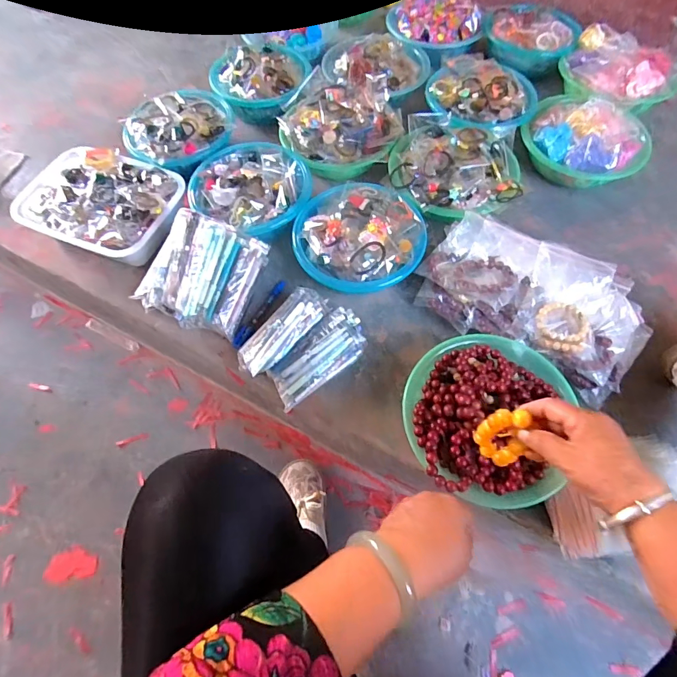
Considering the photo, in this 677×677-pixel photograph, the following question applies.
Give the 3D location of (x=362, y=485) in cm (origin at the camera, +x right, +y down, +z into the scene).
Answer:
(4.4, 27.3, 77.8)

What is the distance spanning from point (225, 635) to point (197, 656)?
0.064 ft

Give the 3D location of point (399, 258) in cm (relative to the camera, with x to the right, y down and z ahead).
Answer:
(10.2, -13.3, 69.8)

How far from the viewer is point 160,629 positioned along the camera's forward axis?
31.4cm

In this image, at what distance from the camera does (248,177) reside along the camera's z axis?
30.12 inches

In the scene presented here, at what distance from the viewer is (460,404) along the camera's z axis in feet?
1.852

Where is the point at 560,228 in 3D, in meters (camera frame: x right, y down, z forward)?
(0.438, -0.217, 0.824)

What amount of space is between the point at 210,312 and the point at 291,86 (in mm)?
573

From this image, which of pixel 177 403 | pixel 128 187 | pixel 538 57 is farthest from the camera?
pixel 538 57

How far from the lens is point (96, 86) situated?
0.987 m

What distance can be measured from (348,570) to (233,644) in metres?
0.091

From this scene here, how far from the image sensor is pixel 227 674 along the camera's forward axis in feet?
0.850

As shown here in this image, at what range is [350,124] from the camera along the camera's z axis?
0.810 m

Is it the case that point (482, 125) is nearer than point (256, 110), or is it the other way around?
point (482, 125)

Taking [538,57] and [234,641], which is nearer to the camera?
[234,641]

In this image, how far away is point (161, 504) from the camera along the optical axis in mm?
343

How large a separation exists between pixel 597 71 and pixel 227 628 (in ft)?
3.767

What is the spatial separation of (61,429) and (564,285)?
970 mm

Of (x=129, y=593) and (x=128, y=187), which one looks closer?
(x=129, y=593)

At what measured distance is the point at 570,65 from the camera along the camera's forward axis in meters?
0.932

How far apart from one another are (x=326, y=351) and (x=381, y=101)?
552 millimetres

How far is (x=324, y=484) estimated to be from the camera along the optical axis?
0.778m

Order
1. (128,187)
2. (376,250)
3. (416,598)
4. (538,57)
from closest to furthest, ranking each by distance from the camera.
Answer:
(416,598), (376,250), (128,187), (538,57)
